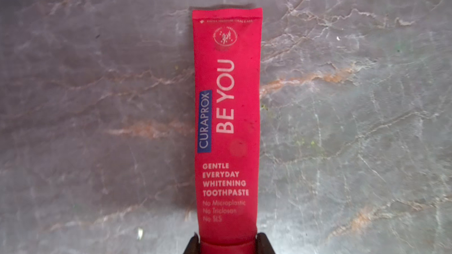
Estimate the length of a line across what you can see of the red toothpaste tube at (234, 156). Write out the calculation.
True span ≈ 3.2 cm
Endpoints: (195, 156), (258, 156)
Span in the image = 258 - 195 = 63 px
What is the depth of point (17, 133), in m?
0.122
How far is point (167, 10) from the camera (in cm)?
12.8
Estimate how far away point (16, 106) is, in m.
0.122
